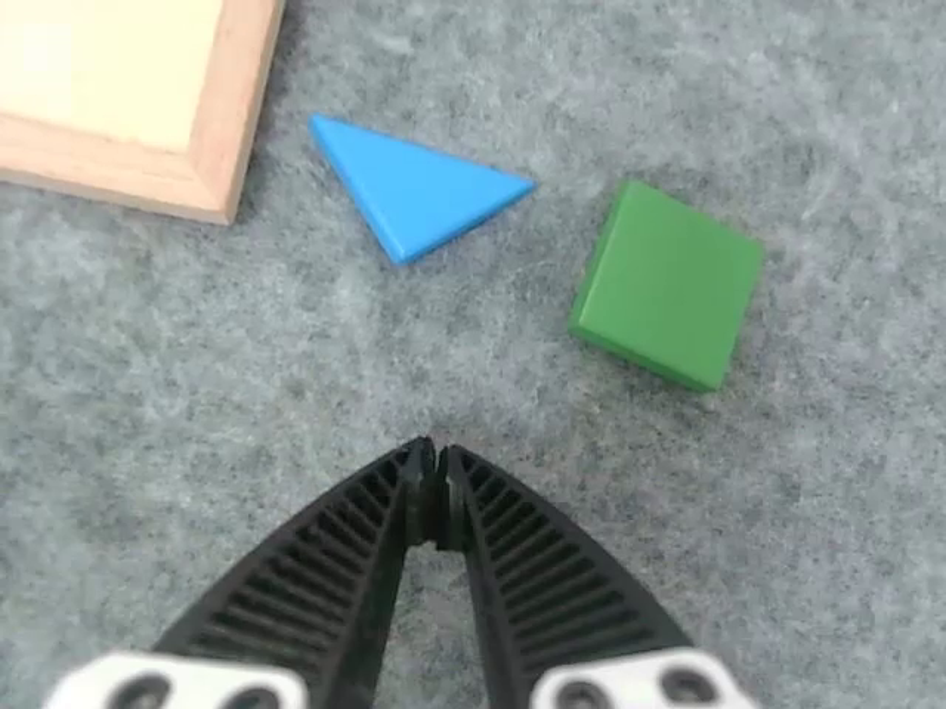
Input: How about the green square at 668,285, does it exceed 7 cm across? Write 1 for yes and 0 for no.
Output: 0
Input: What's the distance from my viewpoint to the light blue triangle at 417,192? In cm, please.
Output: From the viewpoint of this photo, the light blue triangle at 417,192 is 13.7 cm away.
Input: If I drew a straight line from the green square at 668,285 to the light blue triangle at 417,192, how long would it be? In cm, please.
Output: The green square at 668,285 and the light blue triangle at 417,192 sit about 5.7 cm from each other.
Input: From this vantage point, how far off is the green square at 668,285? In cm, please.
Output: By my estimate, the green square at 668,285 is 14.4 cm from the camera.
